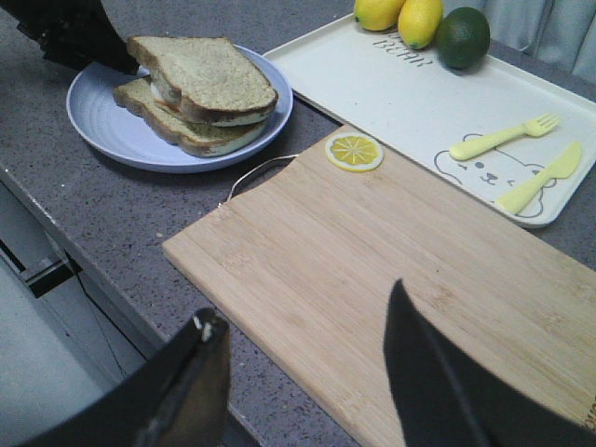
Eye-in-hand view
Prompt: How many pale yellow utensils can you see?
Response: Two

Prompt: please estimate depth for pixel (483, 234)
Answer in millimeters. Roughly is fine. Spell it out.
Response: three hundred ninety-nine millimetres

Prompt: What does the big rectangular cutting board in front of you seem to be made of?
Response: It seems to be made of light-coloured wood or bamboo.

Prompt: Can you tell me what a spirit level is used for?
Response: A spirit level is used to check whether a surface is perfectly horizontal or vertical.

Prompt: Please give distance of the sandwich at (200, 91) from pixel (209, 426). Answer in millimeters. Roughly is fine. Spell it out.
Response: three hundred eighty-one millimetres

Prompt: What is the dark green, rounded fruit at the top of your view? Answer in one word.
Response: Avocado

